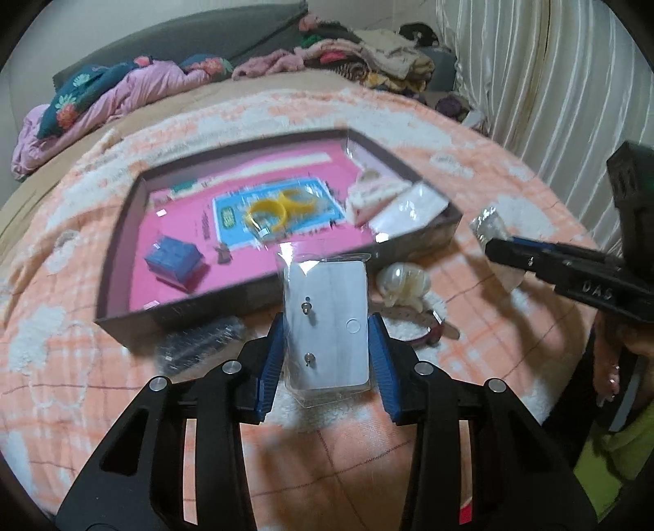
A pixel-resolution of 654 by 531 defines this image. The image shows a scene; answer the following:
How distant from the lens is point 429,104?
1.265m

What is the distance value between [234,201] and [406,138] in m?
0.342

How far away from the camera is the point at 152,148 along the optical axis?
15.12 inches

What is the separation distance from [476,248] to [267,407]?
0.239m

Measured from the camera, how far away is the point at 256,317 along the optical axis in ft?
0.558

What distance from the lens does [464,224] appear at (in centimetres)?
24.7

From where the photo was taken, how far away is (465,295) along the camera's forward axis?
19.2 cm

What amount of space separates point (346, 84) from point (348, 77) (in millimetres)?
636

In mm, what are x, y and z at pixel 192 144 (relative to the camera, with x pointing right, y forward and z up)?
(-244, 377, 211)

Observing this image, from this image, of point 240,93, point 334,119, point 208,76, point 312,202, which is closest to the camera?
point 312,202

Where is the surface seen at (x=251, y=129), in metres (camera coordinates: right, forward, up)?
(-0.142, 0.420, 0.249)

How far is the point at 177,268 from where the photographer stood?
16.3 centimetres

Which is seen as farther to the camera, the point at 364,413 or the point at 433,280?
the point at 433,280

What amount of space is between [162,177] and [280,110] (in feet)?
1.252

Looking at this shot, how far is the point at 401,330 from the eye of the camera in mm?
173

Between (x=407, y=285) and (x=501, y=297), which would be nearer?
(x=407, y=285)

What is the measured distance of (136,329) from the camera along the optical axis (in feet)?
0.418

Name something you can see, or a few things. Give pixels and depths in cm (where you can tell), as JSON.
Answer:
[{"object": "white earring card", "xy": [327, 323], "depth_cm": 11.2}, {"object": "maroon strap", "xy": [428, 322], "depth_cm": 17.4}, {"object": "curtain", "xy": [552, 82]}, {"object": "pearl hair clip", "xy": [403, 282], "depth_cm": 16.3}, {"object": "blue ring box", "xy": [174, 255]}, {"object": "yellow ring", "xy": [282, 208]}]
